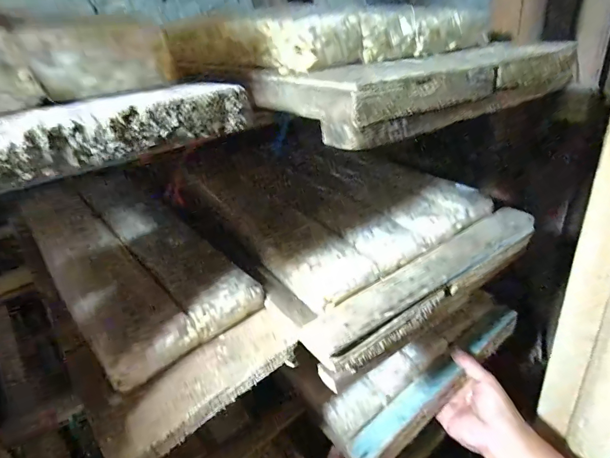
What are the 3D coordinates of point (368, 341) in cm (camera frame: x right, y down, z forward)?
(5.3, 9.2, 30.2)

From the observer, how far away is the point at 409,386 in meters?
0.463

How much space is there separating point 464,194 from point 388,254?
14.3cm

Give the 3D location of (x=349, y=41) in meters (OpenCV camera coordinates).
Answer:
(0.034, -0.140, 0.278)

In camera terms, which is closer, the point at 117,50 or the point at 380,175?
the point at 117,50

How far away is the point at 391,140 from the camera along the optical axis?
8.95 inches

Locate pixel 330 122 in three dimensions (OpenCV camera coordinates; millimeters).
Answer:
(16, -63, 221)

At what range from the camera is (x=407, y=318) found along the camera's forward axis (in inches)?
12.68

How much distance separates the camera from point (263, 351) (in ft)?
1.050

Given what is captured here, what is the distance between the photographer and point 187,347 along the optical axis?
31.7 centimetres

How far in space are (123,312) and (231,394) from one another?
116 mm

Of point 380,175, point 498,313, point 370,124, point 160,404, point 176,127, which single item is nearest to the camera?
point 176,127

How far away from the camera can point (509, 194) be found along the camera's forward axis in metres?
0.525

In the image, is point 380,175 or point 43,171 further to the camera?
point 380,175

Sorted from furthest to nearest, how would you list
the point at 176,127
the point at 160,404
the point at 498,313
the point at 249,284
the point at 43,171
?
the point at 498,313 → the point at 249,284 → the point at 160,404 → the point at 176,127 → the point at 43,171

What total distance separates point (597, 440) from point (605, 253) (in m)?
0.238

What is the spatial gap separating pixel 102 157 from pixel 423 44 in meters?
0.274

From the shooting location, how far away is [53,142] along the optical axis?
16.4 centimetres

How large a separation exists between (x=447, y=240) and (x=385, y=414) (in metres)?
0.227

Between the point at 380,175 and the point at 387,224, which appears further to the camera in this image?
the point at 380,175

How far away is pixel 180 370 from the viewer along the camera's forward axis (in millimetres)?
312

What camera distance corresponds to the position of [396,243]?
35.9cm

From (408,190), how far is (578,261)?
0.671 feet
